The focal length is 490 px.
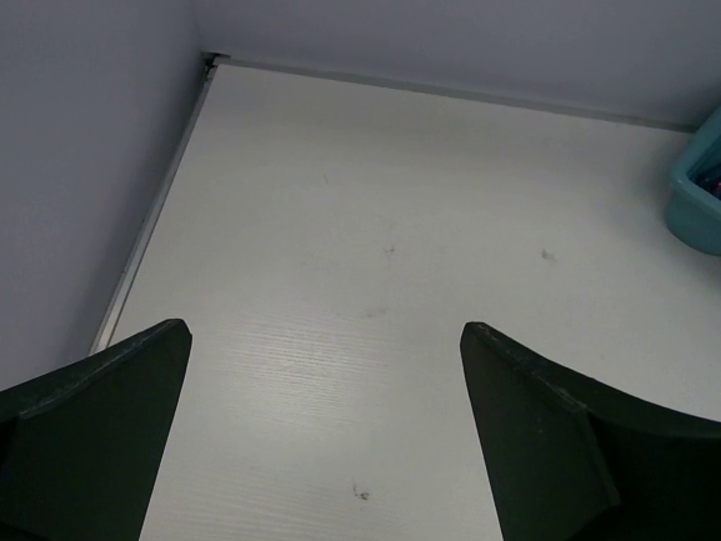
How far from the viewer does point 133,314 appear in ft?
1.71

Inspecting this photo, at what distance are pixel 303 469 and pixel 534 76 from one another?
0.62 m

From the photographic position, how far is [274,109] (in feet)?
2.25

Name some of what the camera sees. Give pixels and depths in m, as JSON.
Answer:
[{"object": "tray", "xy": [711, 206], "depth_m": 0.545}]

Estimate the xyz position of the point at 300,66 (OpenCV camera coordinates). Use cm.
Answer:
(-9.1, -30.8, 73.8)

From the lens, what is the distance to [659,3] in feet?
2.02

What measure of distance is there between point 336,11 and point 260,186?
269mm

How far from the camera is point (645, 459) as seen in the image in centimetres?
6.2

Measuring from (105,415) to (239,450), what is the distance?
0.40 metres

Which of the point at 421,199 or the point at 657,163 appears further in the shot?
the point at 657,163

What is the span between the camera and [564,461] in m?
0.08

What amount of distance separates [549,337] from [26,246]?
0.53m

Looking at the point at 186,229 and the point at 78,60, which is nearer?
the point at 78,60

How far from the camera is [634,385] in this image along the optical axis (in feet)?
1.73

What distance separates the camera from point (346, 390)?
19.63 inches

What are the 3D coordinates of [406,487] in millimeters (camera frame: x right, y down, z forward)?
(43, 205, 459)

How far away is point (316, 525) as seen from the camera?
0.44 meters

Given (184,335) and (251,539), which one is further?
(251,539)
